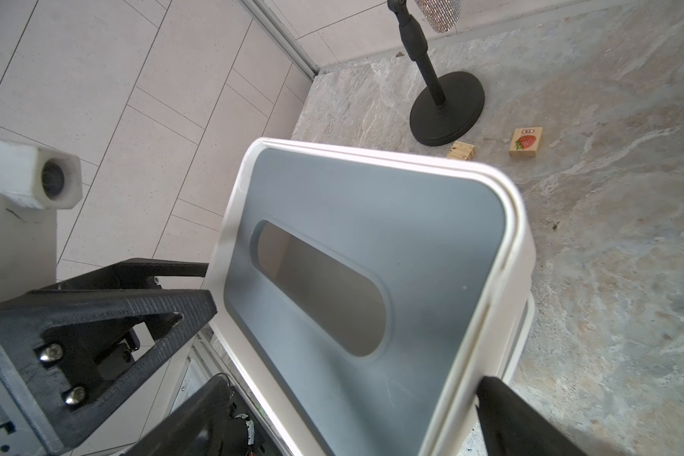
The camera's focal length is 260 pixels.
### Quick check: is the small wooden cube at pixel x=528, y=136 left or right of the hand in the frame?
right

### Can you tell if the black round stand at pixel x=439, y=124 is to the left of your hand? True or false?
false

